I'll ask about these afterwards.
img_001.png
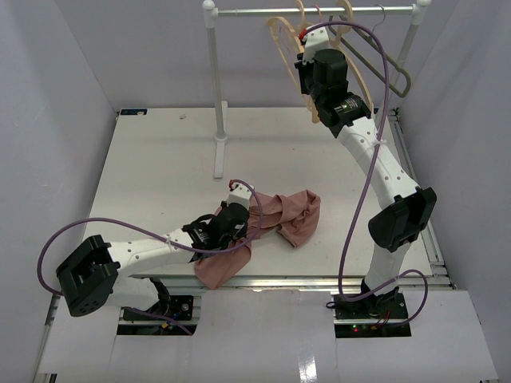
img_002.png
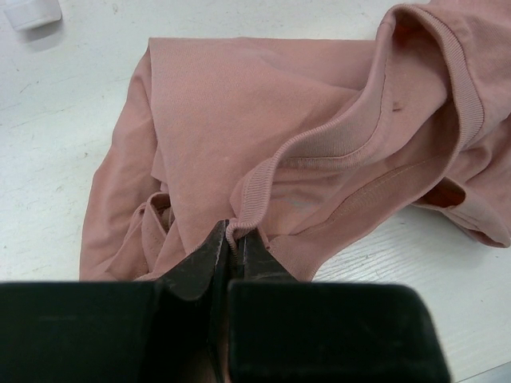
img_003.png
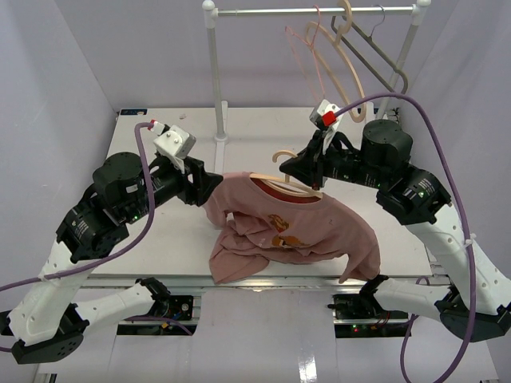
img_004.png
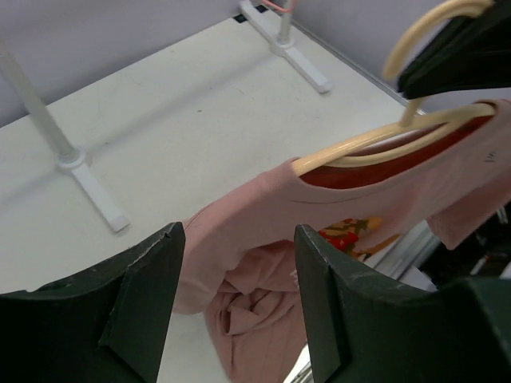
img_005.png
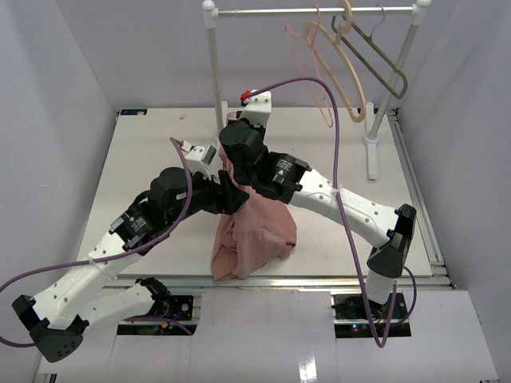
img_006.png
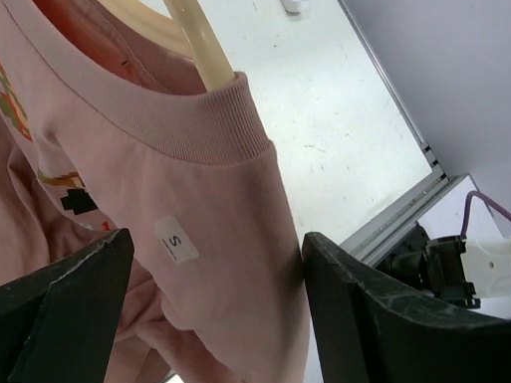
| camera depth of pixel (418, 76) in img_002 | 0.165 metres. |
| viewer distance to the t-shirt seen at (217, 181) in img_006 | 0.124 metres. |
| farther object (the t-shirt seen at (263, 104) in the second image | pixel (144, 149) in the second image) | Pixel (144, 149) in the second image. |
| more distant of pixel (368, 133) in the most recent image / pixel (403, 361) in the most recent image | Pixel (368, 133) in the most recent image. |
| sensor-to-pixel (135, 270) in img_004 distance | 0.091 metres. |
